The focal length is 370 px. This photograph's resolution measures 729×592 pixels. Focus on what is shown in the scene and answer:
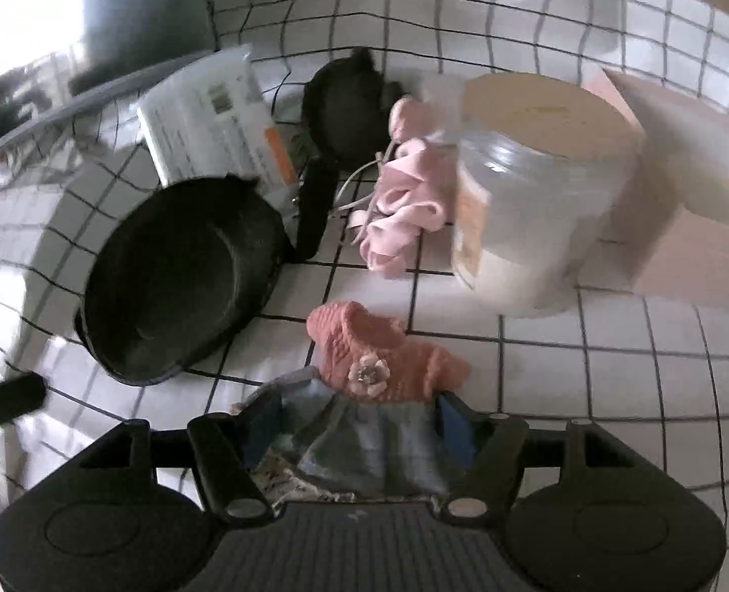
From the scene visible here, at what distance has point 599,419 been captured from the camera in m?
0.145

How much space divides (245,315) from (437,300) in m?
0.097

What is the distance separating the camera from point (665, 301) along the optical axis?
175 mm

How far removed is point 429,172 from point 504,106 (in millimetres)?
66

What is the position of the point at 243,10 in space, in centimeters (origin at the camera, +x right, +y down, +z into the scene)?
(-11.5, -28.0, 27.9)

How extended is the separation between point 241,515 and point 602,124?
16.4 cm

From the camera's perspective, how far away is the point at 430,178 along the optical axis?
18.4cm

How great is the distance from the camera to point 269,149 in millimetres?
208

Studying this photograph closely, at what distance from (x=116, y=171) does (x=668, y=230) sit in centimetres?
43.3

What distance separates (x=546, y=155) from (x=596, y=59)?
30.6 cm

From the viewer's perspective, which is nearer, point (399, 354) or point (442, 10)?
point (399, 354)

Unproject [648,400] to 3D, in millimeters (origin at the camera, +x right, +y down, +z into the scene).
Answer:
(142, 50, 146)

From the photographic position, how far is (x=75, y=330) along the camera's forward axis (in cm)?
19.1

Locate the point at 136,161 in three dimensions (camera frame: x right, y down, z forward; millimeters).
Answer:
(-214, -130, 297)

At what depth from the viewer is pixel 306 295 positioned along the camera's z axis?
0.646 ft

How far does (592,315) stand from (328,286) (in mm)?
142

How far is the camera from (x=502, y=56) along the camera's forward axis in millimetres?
298

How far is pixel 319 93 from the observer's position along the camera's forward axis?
0.233m

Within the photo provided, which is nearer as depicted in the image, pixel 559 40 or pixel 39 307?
pixel 39 307

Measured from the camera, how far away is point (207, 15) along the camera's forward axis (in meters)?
0.204

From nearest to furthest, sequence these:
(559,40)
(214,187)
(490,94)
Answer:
(490,94), (214,187), (559,40)

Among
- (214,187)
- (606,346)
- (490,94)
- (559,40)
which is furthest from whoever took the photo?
(559,40)

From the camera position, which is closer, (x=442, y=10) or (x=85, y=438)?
(x=85, y=438)
